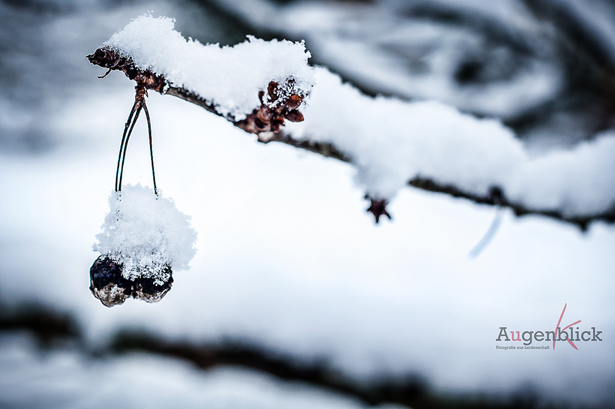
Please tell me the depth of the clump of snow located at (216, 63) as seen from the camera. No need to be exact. 3 inches
